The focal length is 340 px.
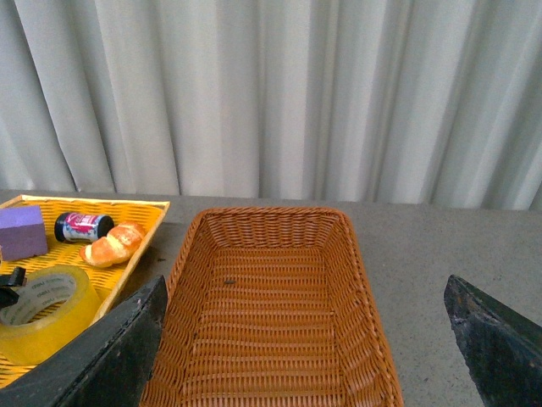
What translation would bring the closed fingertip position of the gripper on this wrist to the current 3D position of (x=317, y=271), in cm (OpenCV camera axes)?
(6.0, 7.2, 39.7)

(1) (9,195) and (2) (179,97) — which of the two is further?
(1) (9,195)

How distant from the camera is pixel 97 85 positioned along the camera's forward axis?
0.636m

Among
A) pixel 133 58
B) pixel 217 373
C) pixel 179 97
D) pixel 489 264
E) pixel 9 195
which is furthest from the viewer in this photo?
pixel 9 195

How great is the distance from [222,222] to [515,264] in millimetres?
477

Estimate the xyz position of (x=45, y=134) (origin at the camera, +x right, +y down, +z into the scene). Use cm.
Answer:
(-45.1, -14.6, 66.6)

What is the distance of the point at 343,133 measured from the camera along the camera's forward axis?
2.204 ft

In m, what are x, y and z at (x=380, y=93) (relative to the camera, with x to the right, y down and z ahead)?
(0.200, -0.209, 0.615)

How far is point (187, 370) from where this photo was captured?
362 millimetres

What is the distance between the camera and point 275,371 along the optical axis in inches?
14.20

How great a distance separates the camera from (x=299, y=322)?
0.418 m

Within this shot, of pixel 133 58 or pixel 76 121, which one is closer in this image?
pixel 133 58

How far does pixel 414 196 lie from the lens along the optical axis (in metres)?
0.707

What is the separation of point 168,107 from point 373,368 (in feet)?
1.863

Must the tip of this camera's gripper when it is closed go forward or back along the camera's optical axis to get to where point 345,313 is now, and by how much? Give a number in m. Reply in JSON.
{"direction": "forward", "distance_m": 0.305}

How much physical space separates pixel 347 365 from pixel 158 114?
1.761 ft

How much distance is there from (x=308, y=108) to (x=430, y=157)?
259mm

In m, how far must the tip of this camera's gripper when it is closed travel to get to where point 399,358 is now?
0.353

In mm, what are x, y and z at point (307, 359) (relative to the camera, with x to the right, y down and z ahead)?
(40, 169, 372)

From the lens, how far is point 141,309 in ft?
0.275

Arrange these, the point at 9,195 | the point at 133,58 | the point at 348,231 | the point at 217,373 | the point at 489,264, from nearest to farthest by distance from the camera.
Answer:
the point at 217,373, the point at 348,231, the point at 489,264, the point at 133,58, the point at 9,195

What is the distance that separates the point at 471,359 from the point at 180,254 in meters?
0.403

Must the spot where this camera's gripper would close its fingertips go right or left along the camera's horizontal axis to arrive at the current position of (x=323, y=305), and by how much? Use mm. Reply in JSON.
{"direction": "right", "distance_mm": 62}

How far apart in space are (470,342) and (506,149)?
0.718m

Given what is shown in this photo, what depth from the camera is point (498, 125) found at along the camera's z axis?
0.614m

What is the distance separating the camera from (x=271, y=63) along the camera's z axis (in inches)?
24.08
